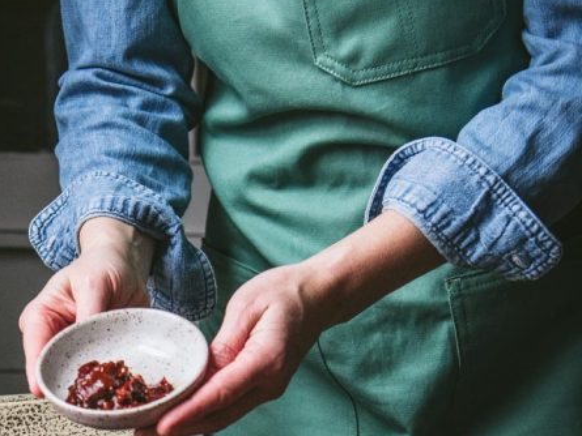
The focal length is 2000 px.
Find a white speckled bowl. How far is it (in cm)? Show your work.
Location: (132, 347)
Edge pixels: (38, 376), (208, 347)
Size in the image = sqrt((208 - 38)^2 + (376 - 347)^2) = 172 px
Actual size: about 10.7 cm
Depth = focal length * actual size / size in the image = 2000 * 10.7 / 172 = 124.4 cm
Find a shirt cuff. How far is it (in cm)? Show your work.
Location: (464, 210)
Edge pixels: (387, 161), (553, 266)
Size in the image = sqrt((553 - 387)^2 + (266 - 161)^2) = 196 px
Actual size: about 12.3 cm
Depth = focal length * actual size / size in the image = 2000 * 12.3 / 196 = 125.5 cm
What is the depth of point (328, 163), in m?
1.411
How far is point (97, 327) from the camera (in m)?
1.238
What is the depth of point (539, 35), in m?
1.314
